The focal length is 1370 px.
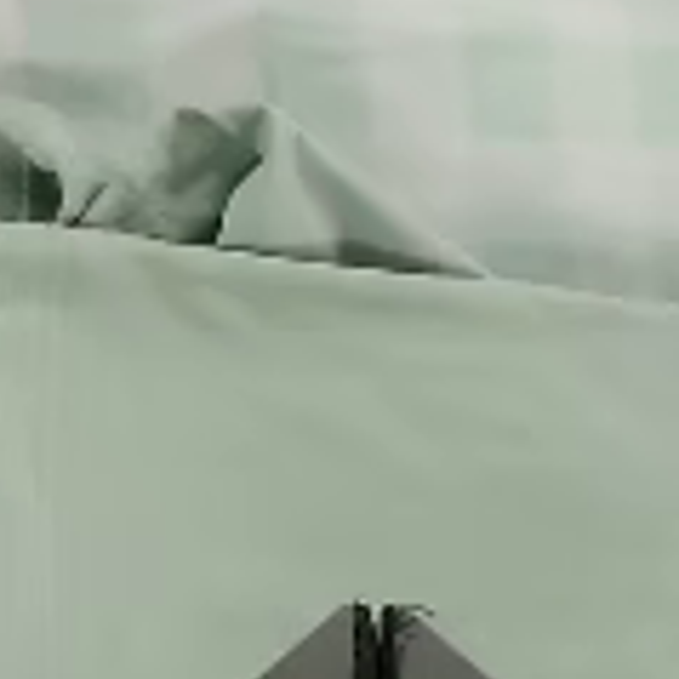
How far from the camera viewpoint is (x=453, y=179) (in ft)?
1.579

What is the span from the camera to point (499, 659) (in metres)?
0.441

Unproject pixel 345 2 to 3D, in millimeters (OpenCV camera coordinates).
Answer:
(2, -114, 474)

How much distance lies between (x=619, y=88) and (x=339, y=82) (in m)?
0.120

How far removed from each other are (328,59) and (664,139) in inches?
5.70

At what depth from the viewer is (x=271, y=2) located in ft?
1.510

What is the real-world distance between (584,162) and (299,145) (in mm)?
119

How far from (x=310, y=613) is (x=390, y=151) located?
160 mm

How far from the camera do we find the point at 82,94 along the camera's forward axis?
424mm

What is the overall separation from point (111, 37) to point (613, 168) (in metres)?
0.194

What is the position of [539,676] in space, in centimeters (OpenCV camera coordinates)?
(6.6, 11.2, 44.6)

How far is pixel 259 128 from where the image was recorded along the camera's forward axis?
0.446 m

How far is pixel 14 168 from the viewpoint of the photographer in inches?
16.05

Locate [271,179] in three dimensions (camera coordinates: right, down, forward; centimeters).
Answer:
(-2.2, -5.1, 44.4)

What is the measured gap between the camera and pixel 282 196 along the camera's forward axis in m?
0.445

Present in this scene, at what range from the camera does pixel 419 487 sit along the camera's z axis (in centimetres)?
43.8

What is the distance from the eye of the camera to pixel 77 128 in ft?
1.380

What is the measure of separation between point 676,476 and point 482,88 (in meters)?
0.155
